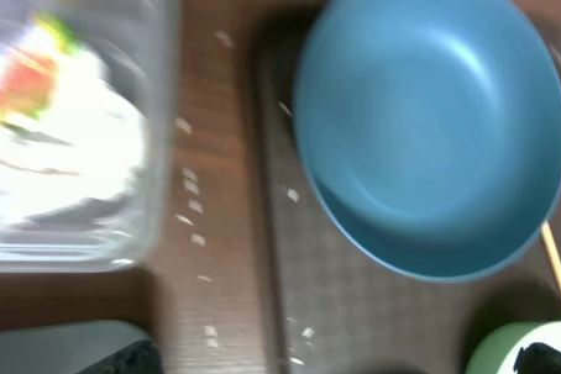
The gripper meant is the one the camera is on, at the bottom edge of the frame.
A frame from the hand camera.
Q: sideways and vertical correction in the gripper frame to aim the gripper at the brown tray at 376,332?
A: right: 2.7 centimeters / down: 12.7 centimeters
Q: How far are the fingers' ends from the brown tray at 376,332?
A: 20.3 centimeters
